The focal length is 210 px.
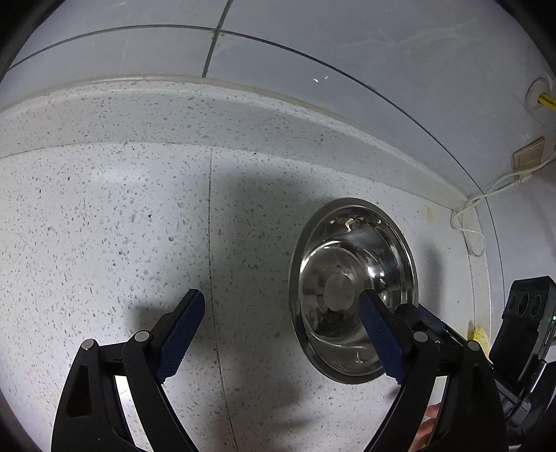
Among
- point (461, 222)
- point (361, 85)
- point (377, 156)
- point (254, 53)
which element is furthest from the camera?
point (461, 222)

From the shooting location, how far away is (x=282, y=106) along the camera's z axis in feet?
0.500

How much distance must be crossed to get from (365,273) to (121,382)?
0.718ft

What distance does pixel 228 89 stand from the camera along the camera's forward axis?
129 mm

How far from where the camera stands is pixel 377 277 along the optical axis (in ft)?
0.601

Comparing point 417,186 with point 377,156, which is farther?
point 417,186

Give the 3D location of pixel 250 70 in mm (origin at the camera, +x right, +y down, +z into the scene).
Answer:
(-20, -120, 123)

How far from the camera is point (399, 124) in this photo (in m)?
0.185

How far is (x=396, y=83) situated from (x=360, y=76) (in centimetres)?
3.7

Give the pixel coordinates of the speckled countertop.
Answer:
(104,243)

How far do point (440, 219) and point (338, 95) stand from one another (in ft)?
1.052

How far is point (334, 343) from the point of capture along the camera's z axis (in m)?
0.150

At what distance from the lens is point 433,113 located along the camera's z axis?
0.528 ft

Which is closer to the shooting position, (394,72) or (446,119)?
(394,72)

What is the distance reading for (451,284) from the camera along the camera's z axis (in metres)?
0.292

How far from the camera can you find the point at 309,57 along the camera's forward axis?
0.116 meters

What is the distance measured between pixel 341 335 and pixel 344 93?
0.666ft

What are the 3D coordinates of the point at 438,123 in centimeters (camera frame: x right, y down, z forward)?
(18.8, -13.0, 17.4)

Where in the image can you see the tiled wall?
[347, 35]
